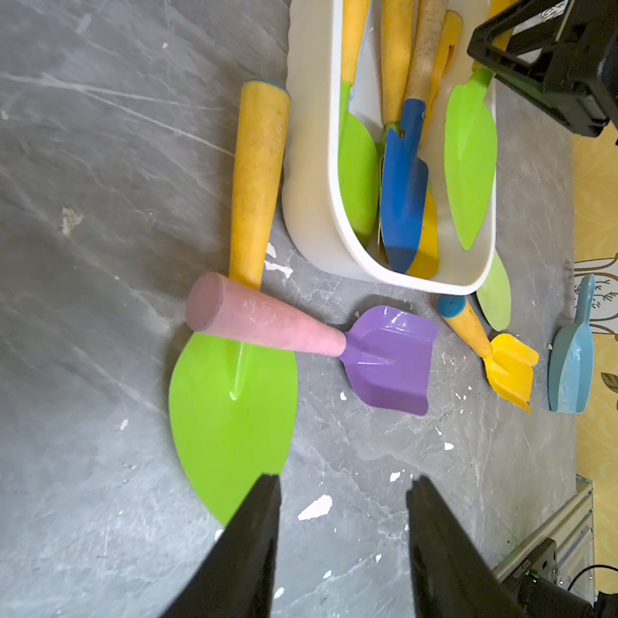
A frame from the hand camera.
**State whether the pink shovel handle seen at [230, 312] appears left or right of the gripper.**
Left for the pink shovel handle seen at [230, 312].

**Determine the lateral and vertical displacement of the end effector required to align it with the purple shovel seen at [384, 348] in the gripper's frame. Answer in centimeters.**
In the gripper's own frame, pointing the fingers straight at the purple shovel seen at [384, 348] calls for a shift of 3.8 cm right and 6.4 cm down.

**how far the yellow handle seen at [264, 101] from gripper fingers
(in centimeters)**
Roughly 16.5 cm.

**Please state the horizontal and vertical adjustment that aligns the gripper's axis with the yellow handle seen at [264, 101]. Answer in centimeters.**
The alignment correction needed for the yellow handle seen at [264, 101] in the gripper frame is 3.5 cm left and 9.3 cm up.

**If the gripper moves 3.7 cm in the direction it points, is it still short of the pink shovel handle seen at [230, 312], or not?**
Yes.

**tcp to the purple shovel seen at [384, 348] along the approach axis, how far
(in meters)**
0.160 m more.

